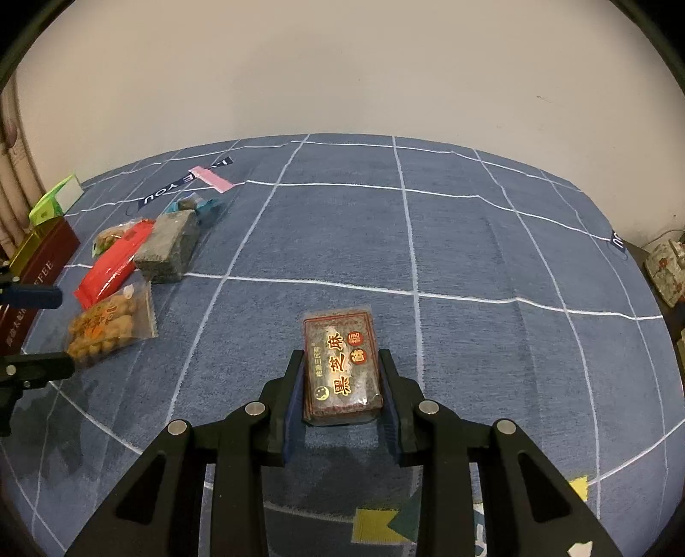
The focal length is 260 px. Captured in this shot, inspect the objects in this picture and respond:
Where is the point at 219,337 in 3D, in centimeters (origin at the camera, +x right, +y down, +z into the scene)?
(-7.0, 2.6, 13.9)

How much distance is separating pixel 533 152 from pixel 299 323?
0.442 meters

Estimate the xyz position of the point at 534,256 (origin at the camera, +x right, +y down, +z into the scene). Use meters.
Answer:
(0.164, -0.029, 0.179)

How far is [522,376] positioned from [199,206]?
0.260 meters

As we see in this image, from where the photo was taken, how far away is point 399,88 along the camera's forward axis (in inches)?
11.19

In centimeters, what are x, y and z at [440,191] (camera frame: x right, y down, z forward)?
(9.8, -9.9, 23.6)

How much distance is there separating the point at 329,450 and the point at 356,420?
0.019m

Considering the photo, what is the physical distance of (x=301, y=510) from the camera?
0.272ft

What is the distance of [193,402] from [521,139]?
0.498 meters

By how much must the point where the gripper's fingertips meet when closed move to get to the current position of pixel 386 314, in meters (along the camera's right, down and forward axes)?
(0.024, -0.023, 0.018)

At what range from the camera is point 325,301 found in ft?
0.505

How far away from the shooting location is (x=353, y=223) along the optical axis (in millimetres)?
201

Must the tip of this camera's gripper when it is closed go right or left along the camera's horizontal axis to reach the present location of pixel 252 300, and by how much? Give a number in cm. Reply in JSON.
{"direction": "left", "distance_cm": 5.5}

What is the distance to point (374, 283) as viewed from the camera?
6.38 inches

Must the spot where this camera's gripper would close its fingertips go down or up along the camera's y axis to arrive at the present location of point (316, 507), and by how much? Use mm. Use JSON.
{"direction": "down", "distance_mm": 55}

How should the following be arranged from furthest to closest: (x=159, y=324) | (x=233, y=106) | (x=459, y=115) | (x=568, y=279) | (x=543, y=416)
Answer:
1. (x=233, y=106)
2. (x=459, y=115)
3. (x=568, y=279)
4. (x=159, y=324)
5. (x=543, y=416)

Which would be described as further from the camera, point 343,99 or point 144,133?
point 144,133

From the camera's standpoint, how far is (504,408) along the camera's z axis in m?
0.107

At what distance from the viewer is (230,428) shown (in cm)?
6.6

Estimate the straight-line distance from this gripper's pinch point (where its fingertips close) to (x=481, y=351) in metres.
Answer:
0.077

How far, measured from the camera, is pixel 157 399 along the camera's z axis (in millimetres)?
112

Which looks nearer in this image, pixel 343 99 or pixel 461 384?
pixel 461 384

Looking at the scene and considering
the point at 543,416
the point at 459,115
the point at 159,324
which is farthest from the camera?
the point at 459,115

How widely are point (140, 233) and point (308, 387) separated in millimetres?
215

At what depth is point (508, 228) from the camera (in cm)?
20.2

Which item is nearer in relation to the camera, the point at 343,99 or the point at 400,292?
the point at 400,292

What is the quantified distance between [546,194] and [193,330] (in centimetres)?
40.8
